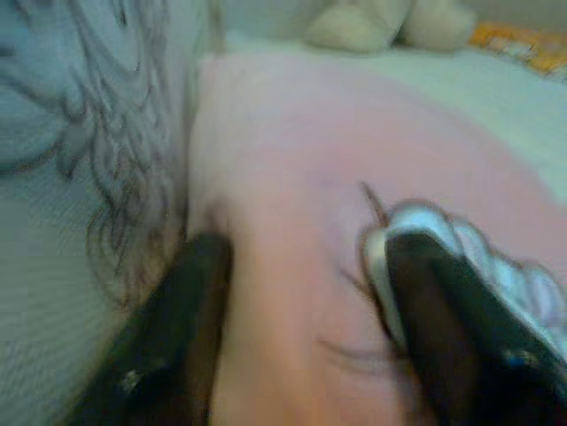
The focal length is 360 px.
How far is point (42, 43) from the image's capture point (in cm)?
8.1

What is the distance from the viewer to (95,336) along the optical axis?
80mm

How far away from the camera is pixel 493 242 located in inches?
5.05

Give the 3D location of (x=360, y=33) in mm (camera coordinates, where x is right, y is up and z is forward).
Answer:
(186, 452, 911)

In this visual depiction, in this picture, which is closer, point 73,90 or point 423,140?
point 73,90

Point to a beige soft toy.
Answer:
(391, 23)

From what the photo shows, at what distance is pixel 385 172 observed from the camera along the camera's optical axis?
0.138 metres

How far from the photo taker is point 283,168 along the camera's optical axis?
11.9cm

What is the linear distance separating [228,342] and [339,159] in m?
0.078

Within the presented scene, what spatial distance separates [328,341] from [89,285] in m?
0.057

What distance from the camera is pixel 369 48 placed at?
920 millimetres

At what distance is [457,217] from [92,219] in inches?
4.67

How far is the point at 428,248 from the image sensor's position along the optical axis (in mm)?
90

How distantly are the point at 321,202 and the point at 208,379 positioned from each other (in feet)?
0.191

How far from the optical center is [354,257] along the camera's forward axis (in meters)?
0.101

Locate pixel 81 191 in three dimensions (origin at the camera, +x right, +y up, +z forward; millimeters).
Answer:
(-50, 5, 87)

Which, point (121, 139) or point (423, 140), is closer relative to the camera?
point (121, 139)
